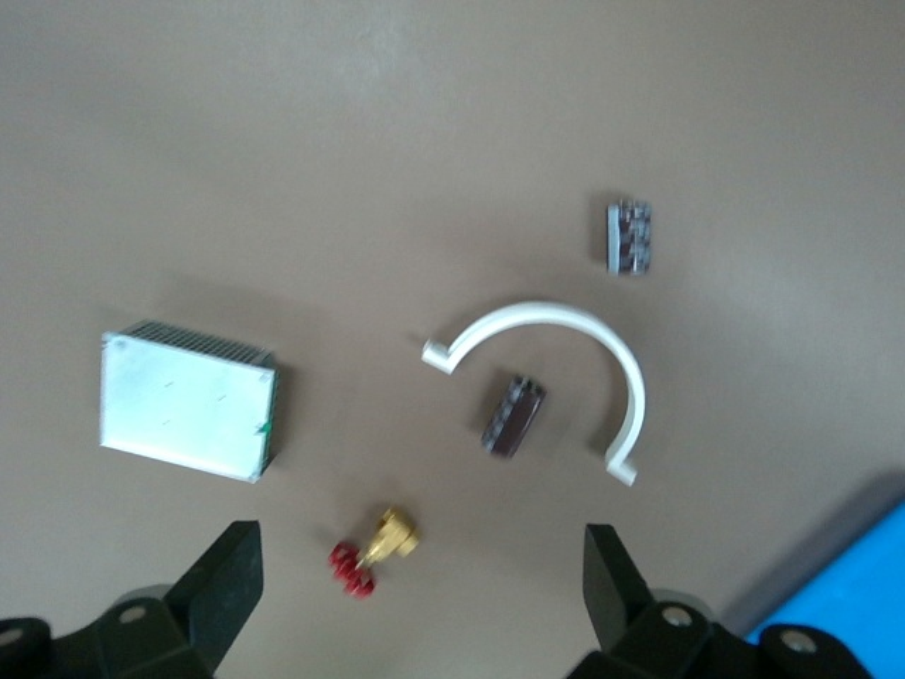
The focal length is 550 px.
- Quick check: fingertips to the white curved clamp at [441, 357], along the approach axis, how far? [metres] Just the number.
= 0.252
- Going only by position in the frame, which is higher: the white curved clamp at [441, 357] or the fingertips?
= the white curved clamp at [441, 357]
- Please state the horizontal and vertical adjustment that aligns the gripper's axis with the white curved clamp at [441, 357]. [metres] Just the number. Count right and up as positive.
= (-0.002, 0.032)
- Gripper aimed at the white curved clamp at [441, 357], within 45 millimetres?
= yes
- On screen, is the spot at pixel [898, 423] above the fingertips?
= yes
